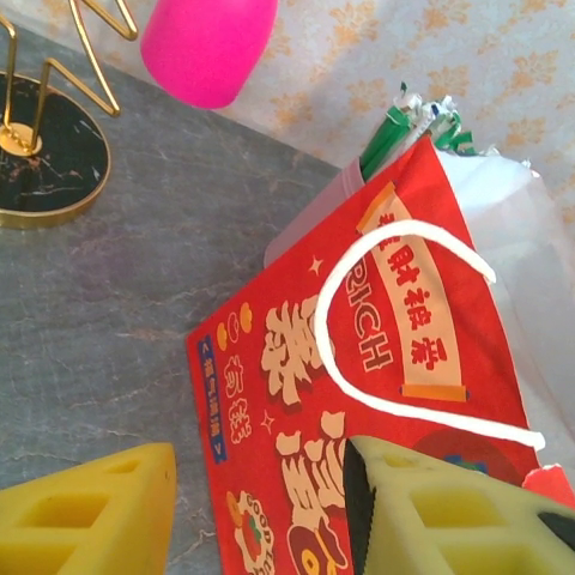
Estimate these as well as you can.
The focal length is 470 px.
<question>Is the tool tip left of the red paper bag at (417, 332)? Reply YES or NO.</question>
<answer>YES</answer>
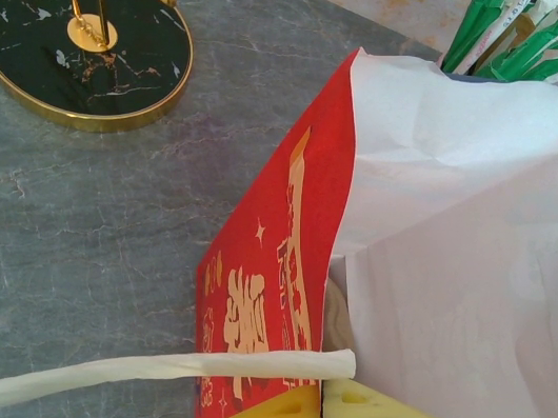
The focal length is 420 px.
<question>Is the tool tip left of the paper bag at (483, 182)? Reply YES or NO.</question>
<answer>YES</answer>
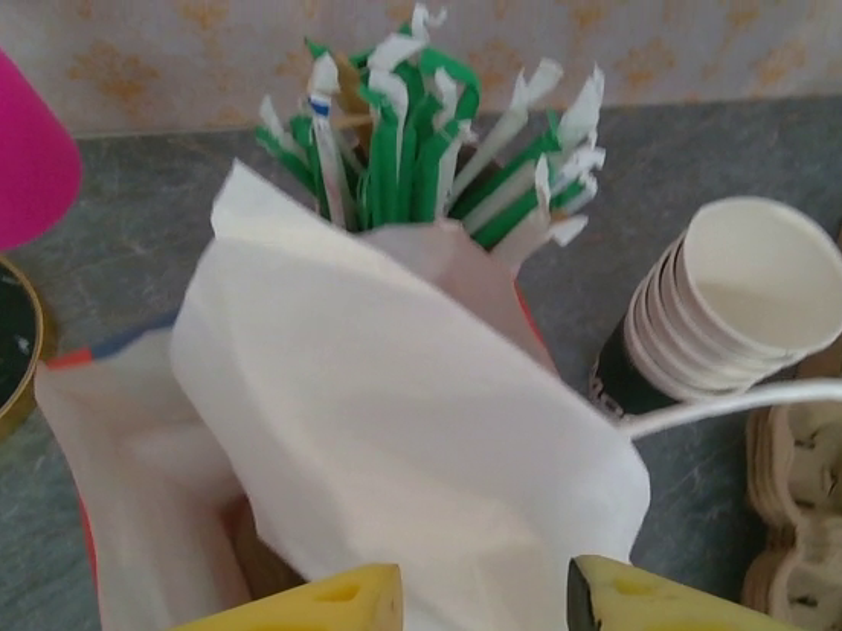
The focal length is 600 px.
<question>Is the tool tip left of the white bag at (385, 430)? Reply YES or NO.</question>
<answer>NO</answer>
